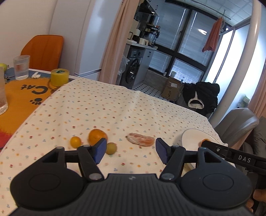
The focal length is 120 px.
how far past the tabletop at (103,103) is the spot at (212,76), depth-wise
Approximately 145.4 cm.

Tell me if the spot at (52,94) is farther away than the small smooth yellow kumquat at (75,141).
Yep.

For this photo, is the spot at (109,100) or the dull greenish-yellow round fruit at (111,148) closer to the camera?
The dull greenish-yellow round fruit at (111,148).

For this photo, is the spot at (98,85) or the spot at (96,57) closer to the camera?
The spot at (98,85).

Estimate depth: the spot at (98,67).
Approximately 114.3 cm.

What's the z-distance of the spot at (201,52) from the camera?
Approximately 221.1 cm.

In the actual world, the spot at (201,52) is how far from the spot at (98,67)?
Approximately 230.5 cm.

need distance the small smooth yellow kumquat at (75,141) to the spot at (109,100)
Approximately 23.7 cm.

